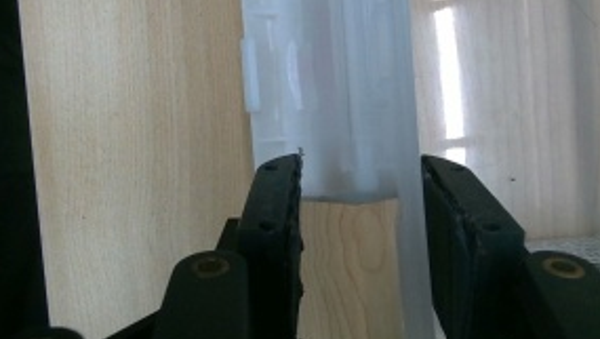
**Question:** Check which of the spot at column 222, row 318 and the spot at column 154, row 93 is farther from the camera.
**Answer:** spot at column 154, row 93

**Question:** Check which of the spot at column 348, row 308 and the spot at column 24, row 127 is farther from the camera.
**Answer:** spot at column 24, row 127

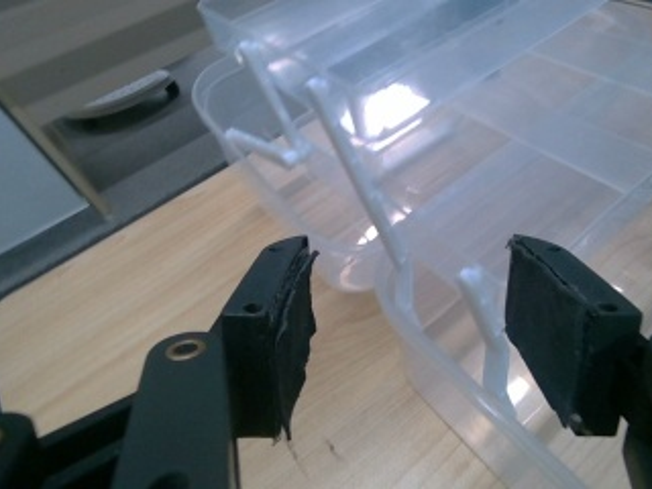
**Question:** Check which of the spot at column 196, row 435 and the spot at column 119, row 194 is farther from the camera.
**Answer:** spot at column 119, row 194

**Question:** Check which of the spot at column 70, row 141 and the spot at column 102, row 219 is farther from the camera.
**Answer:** spot at column 70, row 141

